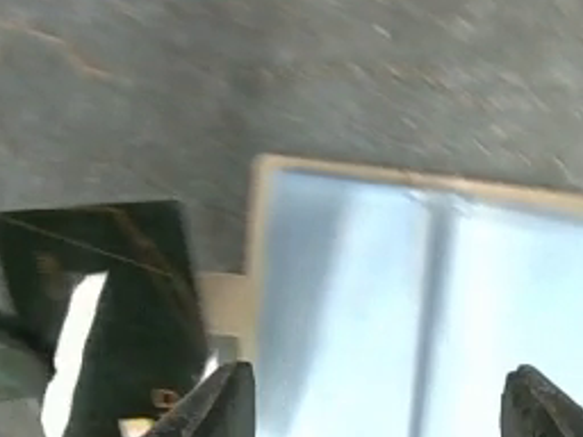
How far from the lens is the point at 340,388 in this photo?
26.7 cm

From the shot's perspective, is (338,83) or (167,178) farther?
(167,178)

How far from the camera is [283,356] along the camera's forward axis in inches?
11.22

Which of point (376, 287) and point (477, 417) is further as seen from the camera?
point (376, 287)

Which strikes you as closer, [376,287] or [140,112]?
[376,287]

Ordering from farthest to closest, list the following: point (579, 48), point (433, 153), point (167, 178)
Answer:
point (167, 178) → point (433, 153) → point (579, 48)

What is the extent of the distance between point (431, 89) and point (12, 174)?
0.717 ft

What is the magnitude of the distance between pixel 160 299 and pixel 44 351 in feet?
0.124

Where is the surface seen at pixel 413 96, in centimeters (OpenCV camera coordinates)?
(3.6, -3.5, 26.0)

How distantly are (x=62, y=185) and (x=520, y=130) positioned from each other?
210 mm

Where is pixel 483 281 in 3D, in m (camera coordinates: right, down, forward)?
(0.053, 0.017, 0.241)

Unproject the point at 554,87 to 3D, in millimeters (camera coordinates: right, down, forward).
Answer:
(69, -34, 229)

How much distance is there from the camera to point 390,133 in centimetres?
26.5

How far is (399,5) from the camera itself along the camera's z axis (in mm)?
262

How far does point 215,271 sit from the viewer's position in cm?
31.8

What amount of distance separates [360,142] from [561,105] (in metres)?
0.067

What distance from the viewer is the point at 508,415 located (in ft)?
0.445

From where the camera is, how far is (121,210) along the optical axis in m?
0.237

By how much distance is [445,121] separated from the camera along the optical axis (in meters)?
0.252

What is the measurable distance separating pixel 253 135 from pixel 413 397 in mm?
106

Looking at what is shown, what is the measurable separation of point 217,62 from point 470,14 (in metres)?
0.101

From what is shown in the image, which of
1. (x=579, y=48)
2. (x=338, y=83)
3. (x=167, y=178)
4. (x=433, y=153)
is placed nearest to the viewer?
(x=579, y=48)

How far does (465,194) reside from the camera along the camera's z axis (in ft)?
0.806
